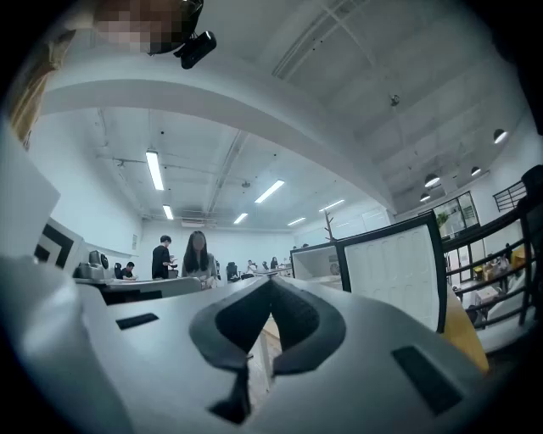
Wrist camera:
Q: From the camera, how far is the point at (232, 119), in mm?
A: 784 millimeters
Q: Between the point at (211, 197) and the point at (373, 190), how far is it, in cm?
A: 455.1 centimeters
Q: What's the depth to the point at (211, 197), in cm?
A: 408.2 centimeters
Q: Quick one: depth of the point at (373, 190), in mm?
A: 2240 millimeters
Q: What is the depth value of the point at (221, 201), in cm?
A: 475.6 centimeters
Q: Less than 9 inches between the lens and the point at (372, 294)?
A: no
